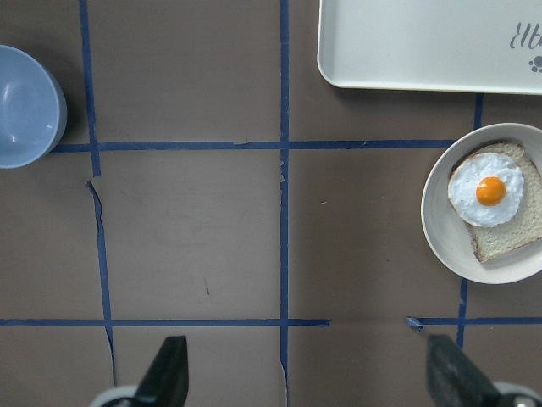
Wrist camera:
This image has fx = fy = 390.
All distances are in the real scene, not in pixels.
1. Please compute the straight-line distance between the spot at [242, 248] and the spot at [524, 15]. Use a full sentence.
The Euclidean distance from the spot at [242, 248] to the spot at [524, 15] measures 44.6 cm.
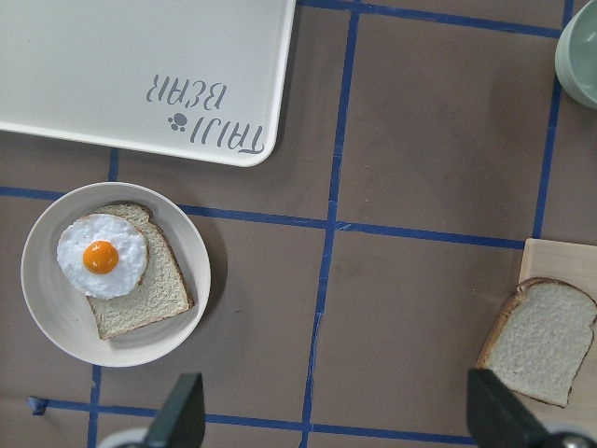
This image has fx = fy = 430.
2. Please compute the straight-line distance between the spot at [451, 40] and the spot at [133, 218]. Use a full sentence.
The Euclidean distance from the spot at [451, 40] to the spot at [133, 218] measures 39.8 cm.
